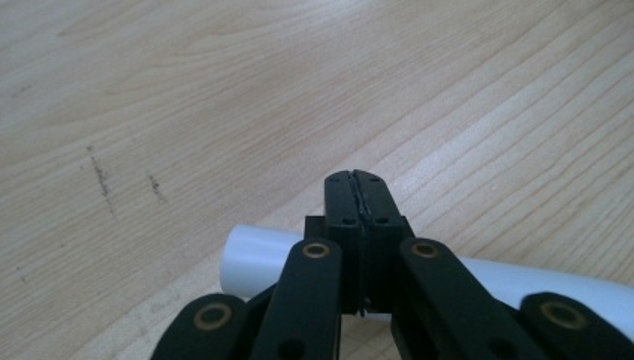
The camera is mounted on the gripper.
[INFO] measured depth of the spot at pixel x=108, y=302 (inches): 5.1
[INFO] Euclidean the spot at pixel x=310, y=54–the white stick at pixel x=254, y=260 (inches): 4.5
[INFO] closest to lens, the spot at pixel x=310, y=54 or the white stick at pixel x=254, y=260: white stick at pixel x=254, y=260
